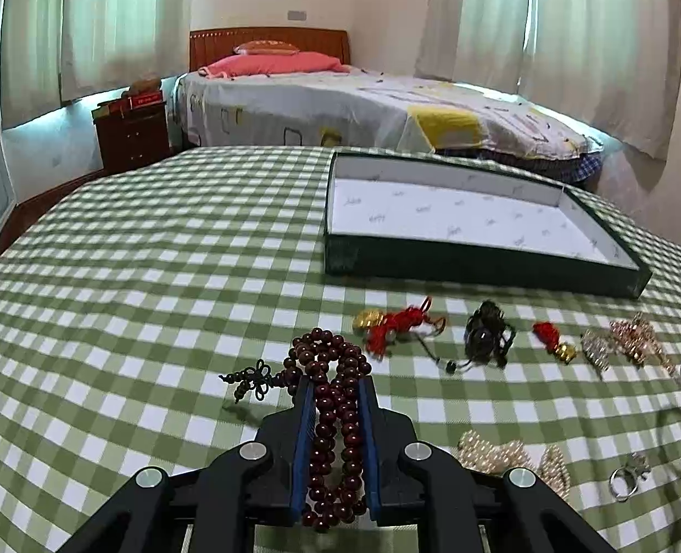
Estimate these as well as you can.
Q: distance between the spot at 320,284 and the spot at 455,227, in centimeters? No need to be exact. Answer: 16 centimeters
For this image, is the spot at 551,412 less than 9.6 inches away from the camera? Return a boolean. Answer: True
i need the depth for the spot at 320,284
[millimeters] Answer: 237 millimeters
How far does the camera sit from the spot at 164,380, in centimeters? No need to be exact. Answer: 16 centimeters
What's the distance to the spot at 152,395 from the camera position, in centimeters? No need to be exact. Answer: 15 centimeters
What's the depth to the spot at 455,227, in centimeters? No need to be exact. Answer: 32 centimeters
